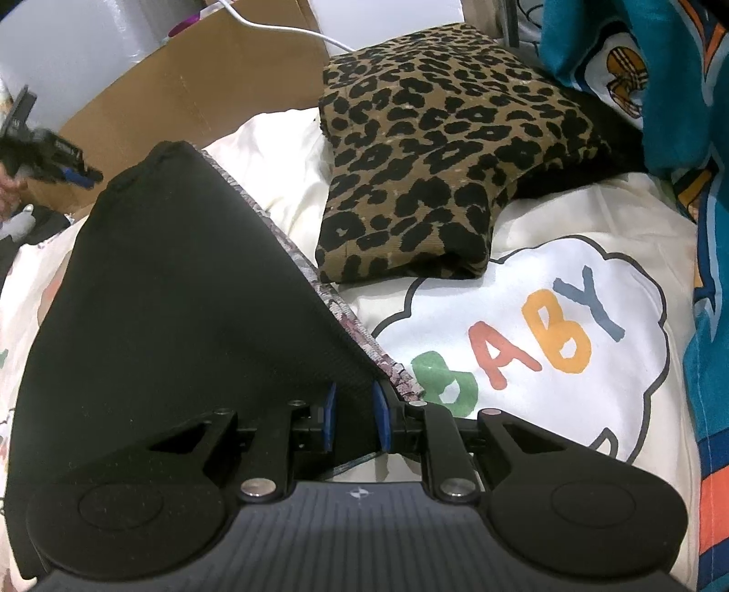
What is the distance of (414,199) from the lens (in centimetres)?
18.5

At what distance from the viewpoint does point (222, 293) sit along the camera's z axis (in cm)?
20.1

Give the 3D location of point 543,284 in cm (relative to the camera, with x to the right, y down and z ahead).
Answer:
(10.1, -1.4, 16.9)

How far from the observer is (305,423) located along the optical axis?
93 mm

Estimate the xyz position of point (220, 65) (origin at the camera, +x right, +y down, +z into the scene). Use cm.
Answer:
(-21.7, -37.4, 38.7)

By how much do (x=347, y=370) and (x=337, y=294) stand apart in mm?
52

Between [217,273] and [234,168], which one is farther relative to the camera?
[234,168]

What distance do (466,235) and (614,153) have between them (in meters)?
0.15

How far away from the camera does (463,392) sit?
0.494 feet

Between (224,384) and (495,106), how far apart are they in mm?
248

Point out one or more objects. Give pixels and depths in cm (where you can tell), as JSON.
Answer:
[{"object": "folded leopard-print garment", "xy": [437, 150], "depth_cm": 18.8}, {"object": "teal patterned blanket", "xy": [692, 136]}]

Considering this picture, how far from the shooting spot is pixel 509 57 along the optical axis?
0.24 m

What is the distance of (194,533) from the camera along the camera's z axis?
0.135ft

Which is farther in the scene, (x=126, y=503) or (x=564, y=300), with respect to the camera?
(x=564, y=300)

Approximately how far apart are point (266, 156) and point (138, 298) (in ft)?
0.70

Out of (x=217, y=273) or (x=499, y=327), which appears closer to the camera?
(x=499, y=327)

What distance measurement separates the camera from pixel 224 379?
171 mm

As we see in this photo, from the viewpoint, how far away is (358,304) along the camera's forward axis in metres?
0.19
